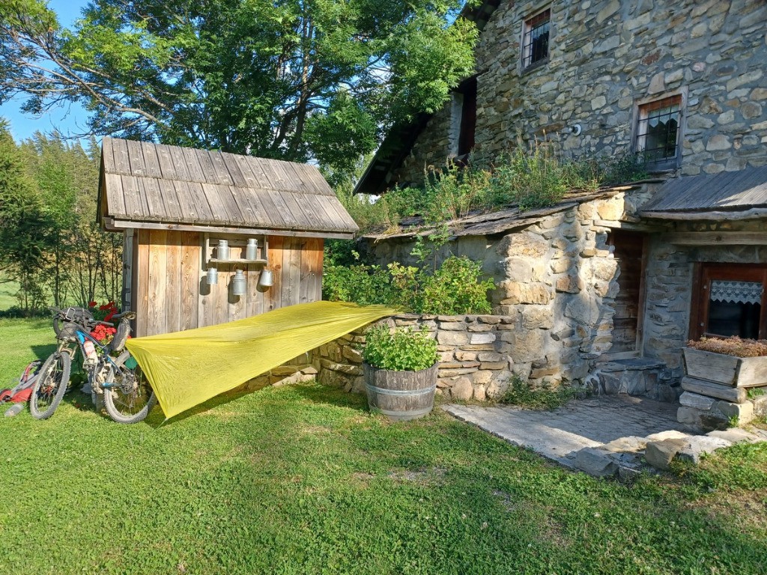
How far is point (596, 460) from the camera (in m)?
3.844
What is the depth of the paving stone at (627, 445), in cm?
414.1
